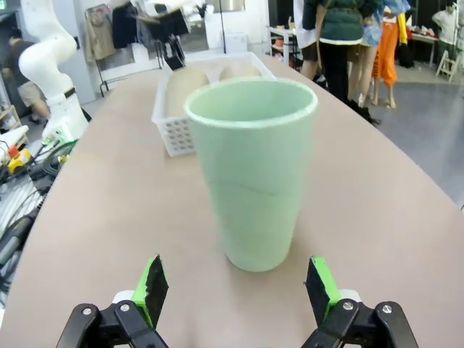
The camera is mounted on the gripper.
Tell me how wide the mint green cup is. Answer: 7.1 cm wide.
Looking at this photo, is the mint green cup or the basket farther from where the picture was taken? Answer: The more distant is the basket.
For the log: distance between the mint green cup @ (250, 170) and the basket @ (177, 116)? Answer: Just about 26.0 cm.
